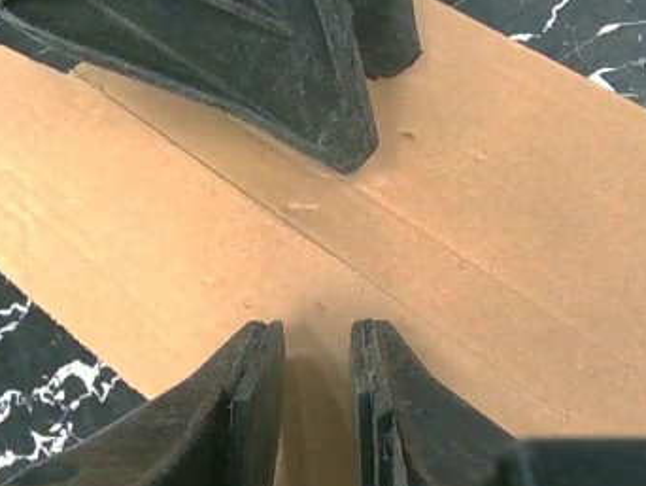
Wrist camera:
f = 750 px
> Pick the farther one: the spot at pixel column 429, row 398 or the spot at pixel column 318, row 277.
The spot at pixel column 318, row 277.
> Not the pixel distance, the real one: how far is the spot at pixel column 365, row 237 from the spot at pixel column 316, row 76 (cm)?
~3.7 cm.
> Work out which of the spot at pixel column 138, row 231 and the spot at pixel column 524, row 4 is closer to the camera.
The spot at pixel column 138, row 231.
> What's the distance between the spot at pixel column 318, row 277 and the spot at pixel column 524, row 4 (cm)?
~15.0 cm.
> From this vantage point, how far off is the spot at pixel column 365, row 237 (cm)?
~16.6 cm.
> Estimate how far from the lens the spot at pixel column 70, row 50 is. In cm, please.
~14.3 cm.
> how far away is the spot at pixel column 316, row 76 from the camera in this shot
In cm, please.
~15.0 cm.
